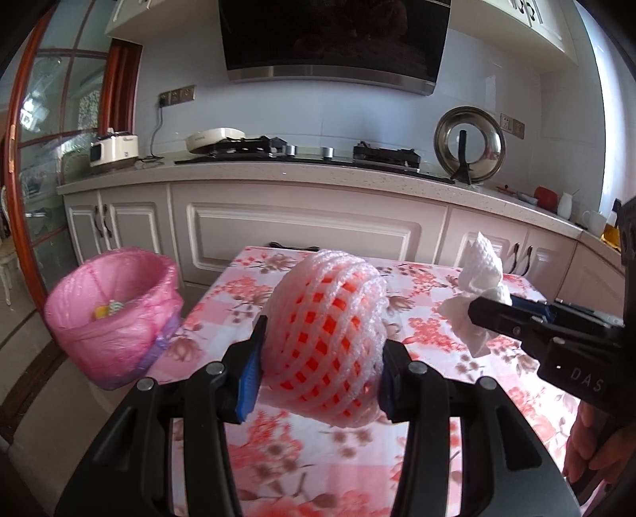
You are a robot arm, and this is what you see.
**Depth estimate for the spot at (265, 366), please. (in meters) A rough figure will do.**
0.10

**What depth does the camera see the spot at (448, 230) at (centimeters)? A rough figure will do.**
55

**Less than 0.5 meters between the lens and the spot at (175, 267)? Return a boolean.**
True

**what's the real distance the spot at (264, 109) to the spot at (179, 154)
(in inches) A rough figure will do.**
19

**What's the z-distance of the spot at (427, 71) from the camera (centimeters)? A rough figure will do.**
69

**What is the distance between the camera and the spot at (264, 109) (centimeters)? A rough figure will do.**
96

